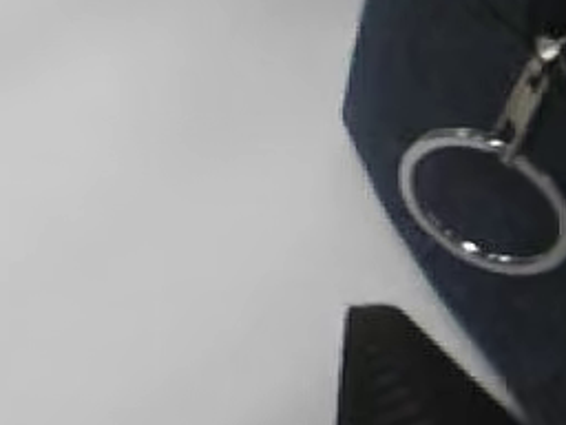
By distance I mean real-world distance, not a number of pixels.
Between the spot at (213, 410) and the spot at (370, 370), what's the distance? 10.5 centimetres
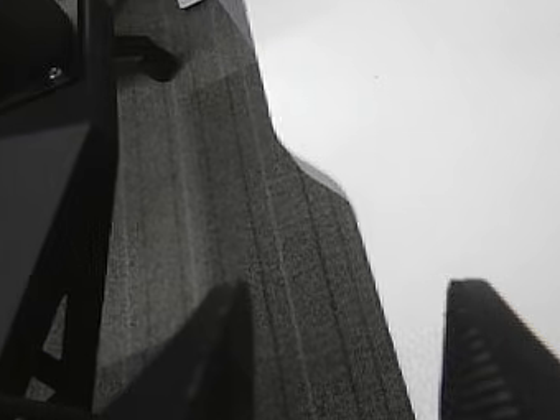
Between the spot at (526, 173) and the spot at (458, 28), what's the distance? 8.2 centimetres
